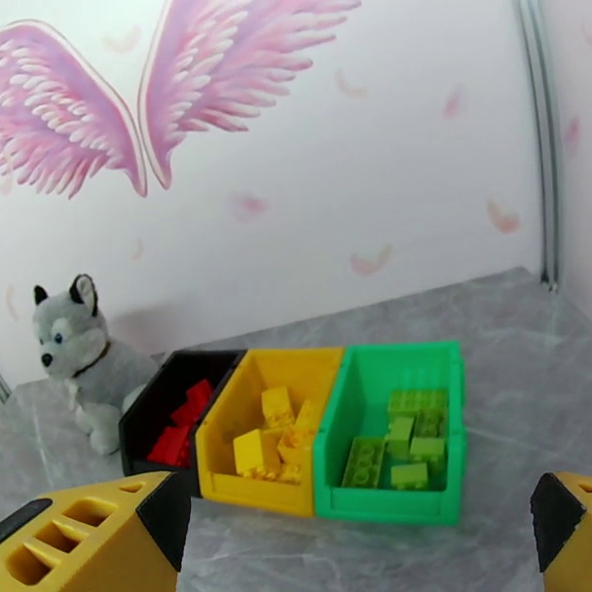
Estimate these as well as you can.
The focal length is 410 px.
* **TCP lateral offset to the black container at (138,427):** 10.0 inches left.
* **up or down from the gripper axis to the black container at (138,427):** Down.
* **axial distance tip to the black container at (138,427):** 9.4 inches.
